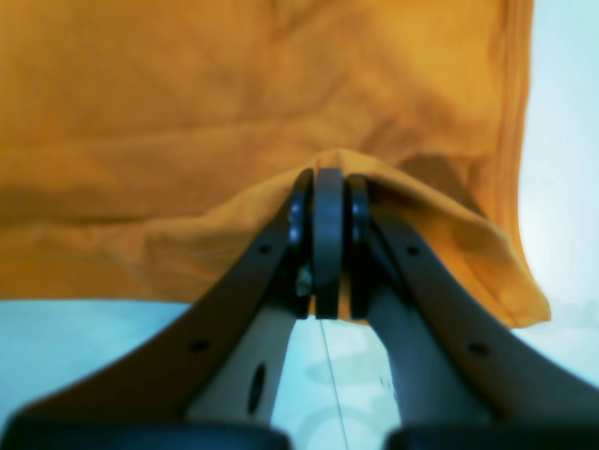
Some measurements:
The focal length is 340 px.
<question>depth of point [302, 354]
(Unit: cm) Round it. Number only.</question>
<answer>21</answer>
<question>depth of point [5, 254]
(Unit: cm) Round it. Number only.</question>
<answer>24</answer>
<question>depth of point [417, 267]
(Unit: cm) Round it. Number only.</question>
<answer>8</answer>
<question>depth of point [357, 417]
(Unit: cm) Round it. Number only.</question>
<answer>21</answer>
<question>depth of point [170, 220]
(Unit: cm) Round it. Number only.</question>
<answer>19</answer>
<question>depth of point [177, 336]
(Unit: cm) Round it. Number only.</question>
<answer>6</answer>
